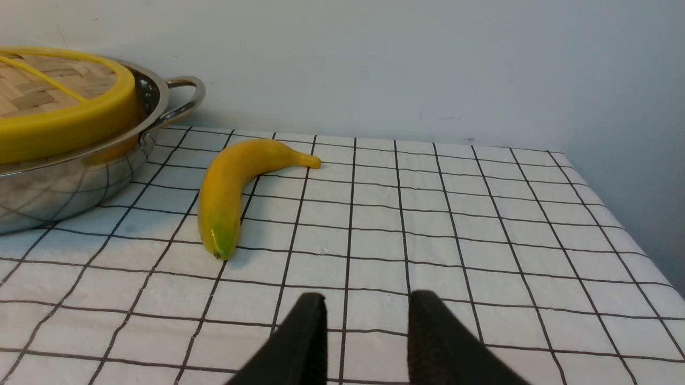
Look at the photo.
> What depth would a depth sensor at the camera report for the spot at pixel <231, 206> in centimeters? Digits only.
38.9
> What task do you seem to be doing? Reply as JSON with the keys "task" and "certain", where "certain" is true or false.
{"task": "picking up the banana, perhaps to put it in or on the metal pot", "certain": false}
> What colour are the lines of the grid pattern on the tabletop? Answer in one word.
Black
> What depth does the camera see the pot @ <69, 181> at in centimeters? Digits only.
37.3
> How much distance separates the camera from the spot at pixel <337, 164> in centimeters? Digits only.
52.2
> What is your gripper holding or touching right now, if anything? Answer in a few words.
Nothing; it's empty.
